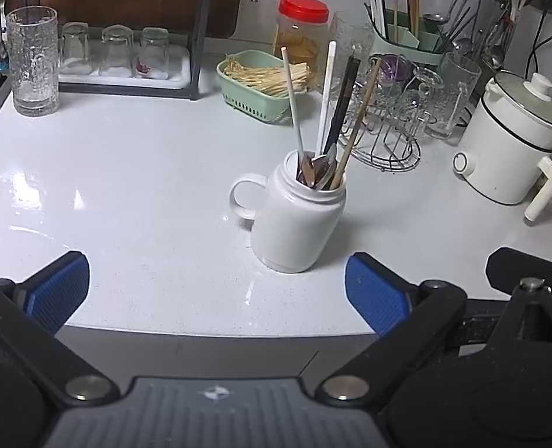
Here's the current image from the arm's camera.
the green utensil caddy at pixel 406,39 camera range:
78.0 cm.
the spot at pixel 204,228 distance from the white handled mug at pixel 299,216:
13.8 cm.
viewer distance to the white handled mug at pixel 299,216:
45.0 cm.
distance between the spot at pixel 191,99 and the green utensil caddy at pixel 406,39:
43.4 cm.
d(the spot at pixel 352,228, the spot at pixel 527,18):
73.2 cm.
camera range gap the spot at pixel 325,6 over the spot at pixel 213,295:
25.3 cm.
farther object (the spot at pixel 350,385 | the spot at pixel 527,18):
The spot at pixel 527,18.
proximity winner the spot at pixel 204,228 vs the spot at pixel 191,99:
The spot at pixel 204,228.
